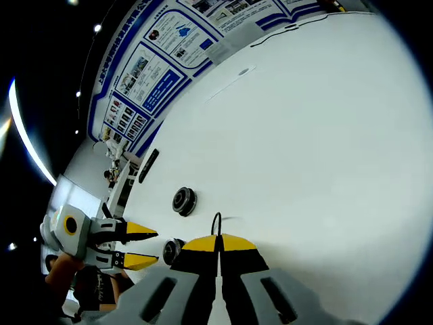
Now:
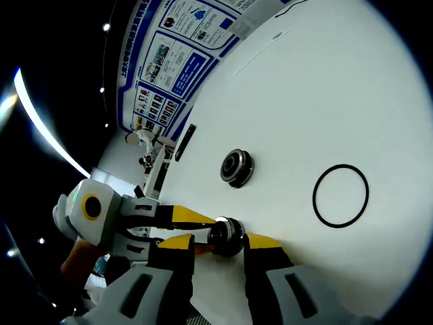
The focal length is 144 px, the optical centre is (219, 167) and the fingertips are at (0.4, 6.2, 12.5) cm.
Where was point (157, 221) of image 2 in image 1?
[117, 235]
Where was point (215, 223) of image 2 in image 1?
[167, 242]
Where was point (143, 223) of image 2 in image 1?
[107, 238]
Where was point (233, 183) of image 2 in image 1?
[181, 213]
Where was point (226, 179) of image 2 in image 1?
[175, 210]
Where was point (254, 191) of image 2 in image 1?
[195, 220]
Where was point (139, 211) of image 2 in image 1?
[103, 228]
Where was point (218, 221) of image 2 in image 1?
[169, 240]
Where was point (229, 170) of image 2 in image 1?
[178, 203]
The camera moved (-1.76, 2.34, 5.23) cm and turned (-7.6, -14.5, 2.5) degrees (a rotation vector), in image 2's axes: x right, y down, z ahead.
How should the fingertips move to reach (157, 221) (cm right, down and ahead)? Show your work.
Same point in image 1: (117, 235)
Lens distortion: too large to triangulate
Estimated depth ≈ 13.9 cm
Right of the camera ≈ -6.7 cm
Down from the camera ≈ 5.9 cm
From the fingertips = (right, down, depth) - fingertips = (-6.7, 5.9, 13.9) - (0.4, 6.2, 12.5) = (-7.1, -0.3, 1.4) cm
Would closing now pinch that exact spot? no
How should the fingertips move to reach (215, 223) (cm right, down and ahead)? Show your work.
Same point in image 1: (167, 242)
Lens distortion: too large to triangulate
Estimated depth ≈ 13.7 cm
Right of the camera ≈ -0.4 cm
Down from the camera ≈ 5.6 cm
From the fingertips = (right, down, depth) - fingertips = (-0.4, 5.6, 13.7) - (0.4, 6.2, 12.5) = (-0.8, -0.6, 1.2) cm
Would closing now pinch that exact spot? maybe
